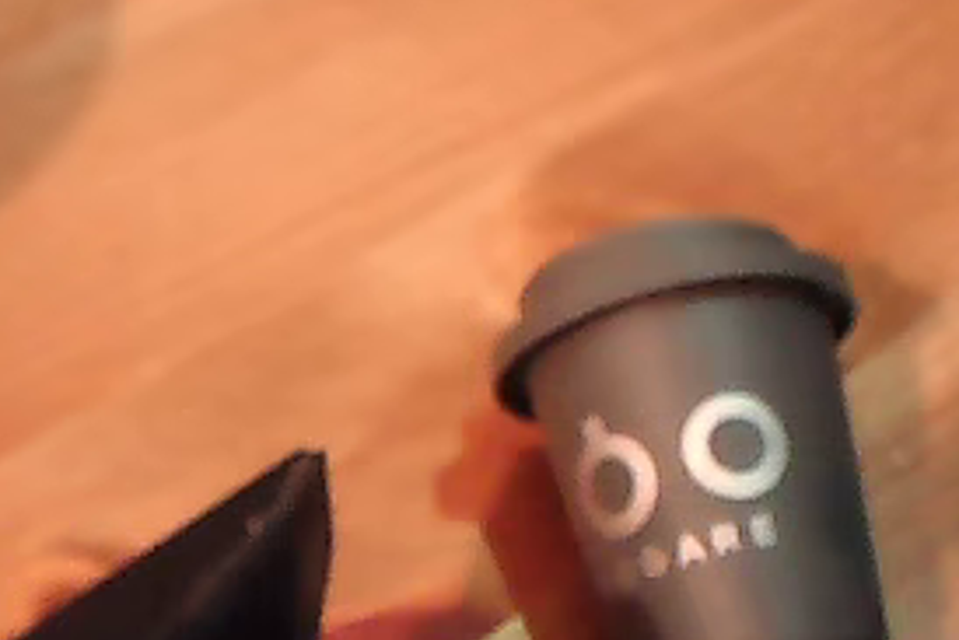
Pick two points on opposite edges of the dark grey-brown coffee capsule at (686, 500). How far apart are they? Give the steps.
Real span ≈ 2.7 cm
Edge pixels: (578, 545), (853, 432)
Span in pixels = √((853 - 578)² + (545 - 432)²) = 297 px
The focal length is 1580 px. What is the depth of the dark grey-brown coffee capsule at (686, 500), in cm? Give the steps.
Distance = focal length × real span / span in pixels = 1580 × 2.7 / 297 = 14.4 cm
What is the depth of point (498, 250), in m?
0.186
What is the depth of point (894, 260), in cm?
18.8
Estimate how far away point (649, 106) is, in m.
0.203
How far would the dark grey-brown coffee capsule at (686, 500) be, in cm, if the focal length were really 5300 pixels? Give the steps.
Distance = focal length × real span / span in pixels = 5300 × 2.7 / 297 = 48.2 cm
